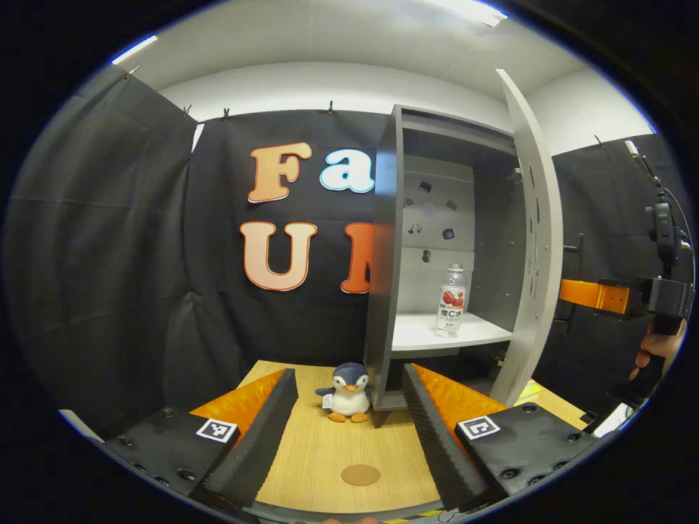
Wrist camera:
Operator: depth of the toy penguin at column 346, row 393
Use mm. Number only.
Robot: 560
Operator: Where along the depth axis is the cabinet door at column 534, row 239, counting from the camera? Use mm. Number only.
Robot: 449
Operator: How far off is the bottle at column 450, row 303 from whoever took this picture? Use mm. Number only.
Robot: 524
